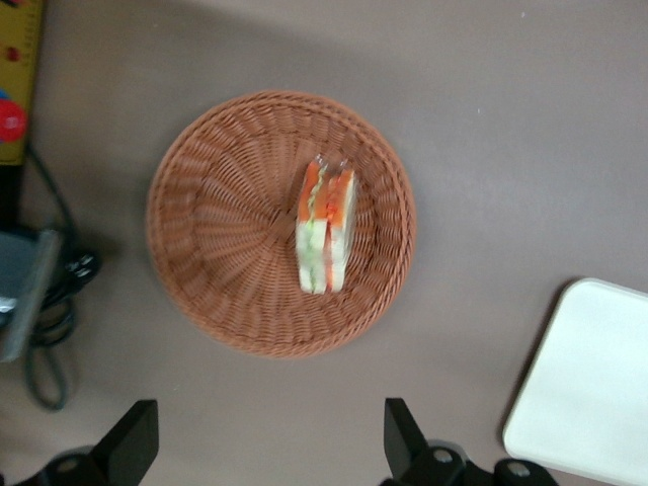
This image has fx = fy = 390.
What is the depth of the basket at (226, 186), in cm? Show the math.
Actual size ≈ 29.1 cm
Opposite edges: (147, 224), (415, 224)
Size in pixels = 415 - 147 = 268 px
Distance = focal length · actual size / size in pixels = 390 · 29.1 / 268 = 42.3 cm
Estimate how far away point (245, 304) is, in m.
0.482
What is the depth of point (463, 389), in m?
0.526
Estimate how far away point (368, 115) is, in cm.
45.5
